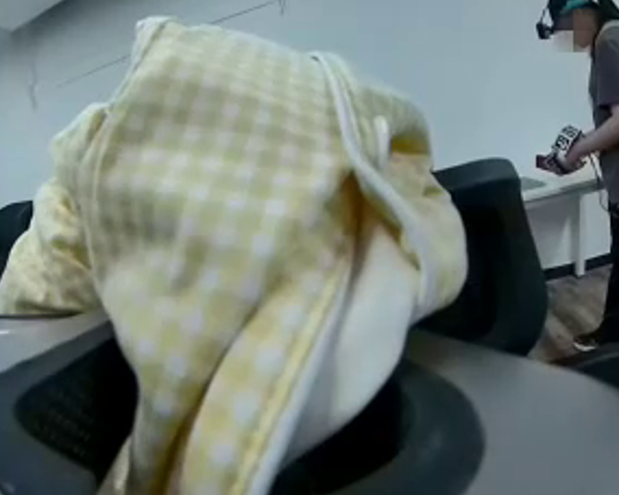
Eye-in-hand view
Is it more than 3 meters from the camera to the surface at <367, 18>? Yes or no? no
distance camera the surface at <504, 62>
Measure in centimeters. 166.6 centimeters
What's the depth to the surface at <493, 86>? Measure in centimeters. 172.3 centimeters
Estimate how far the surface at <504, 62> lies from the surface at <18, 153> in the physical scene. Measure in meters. 4.094 meters
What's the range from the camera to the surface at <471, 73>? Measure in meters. 1.713 meters
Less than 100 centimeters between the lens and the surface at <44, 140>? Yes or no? no
